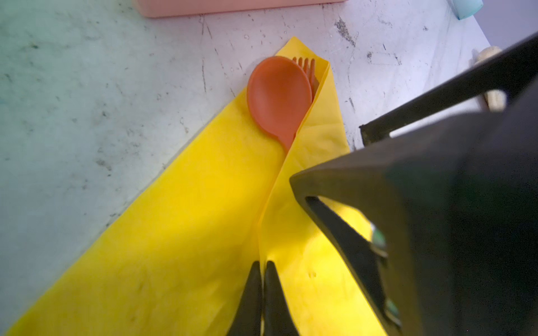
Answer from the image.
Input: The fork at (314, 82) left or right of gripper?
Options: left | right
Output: right
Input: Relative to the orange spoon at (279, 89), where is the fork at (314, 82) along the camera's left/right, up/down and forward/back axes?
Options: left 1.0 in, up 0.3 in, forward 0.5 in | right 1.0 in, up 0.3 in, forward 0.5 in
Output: right 1.0 in, up 0.3 in, forward 0.5 in
